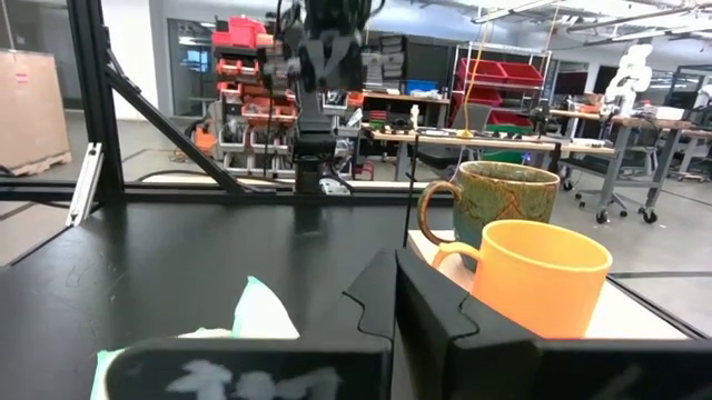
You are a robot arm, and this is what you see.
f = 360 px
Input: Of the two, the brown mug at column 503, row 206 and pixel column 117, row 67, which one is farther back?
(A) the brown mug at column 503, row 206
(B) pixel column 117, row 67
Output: B
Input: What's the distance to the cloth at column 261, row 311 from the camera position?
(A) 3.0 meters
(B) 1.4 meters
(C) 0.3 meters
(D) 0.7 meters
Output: C
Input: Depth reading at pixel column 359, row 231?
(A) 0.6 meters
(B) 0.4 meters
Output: A
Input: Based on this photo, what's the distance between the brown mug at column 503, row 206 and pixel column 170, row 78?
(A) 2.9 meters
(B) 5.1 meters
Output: B
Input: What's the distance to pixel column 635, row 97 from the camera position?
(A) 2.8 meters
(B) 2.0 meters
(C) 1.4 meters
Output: A
